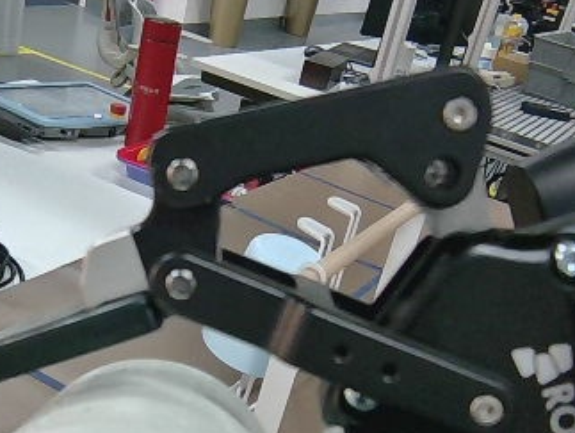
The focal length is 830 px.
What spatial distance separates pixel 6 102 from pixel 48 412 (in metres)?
1.334

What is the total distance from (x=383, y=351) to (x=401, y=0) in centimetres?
135.2

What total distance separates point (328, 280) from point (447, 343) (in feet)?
1.243

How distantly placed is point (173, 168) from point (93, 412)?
0.050 m

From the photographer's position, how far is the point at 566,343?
0.490ft

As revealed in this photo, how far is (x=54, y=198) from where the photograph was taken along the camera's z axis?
3.806 ft

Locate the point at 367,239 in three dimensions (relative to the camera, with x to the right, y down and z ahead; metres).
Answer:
(0.056, 0.017, 0.588)

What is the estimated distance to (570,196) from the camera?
8.15 inches

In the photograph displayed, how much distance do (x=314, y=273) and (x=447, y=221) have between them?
0.350 metres

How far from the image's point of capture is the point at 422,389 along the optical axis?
143 millimetres

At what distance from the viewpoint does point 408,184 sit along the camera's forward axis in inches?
5.93

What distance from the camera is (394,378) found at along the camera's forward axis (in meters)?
0.144

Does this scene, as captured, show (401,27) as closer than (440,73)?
No

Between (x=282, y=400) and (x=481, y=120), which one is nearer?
(x=481, y=120)

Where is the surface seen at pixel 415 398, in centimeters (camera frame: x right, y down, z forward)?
(2.2, 3.2, 14.4)

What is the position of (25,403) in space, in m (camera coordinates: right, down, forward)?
(-0.197, 0.140, 0.602)

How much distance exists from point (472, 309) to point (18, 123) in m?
1.278

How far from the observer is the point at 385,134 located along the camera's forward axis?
5.83 inches

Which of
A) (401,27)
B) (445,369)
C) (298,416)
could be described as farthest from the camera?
(401,27)

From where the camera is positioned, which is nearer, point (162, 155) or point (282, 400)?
point (162, 155)

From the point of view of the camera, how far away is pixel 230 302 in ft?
0.479

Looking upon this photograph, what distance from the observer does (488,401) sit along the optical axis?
0.144 metres

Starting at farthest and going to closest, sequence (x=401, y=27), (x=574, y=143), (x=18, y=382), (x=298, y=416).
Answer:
(x=401, y=27) > (x=298, y=416) > (x=18, y=382) > (x=574, y=143)
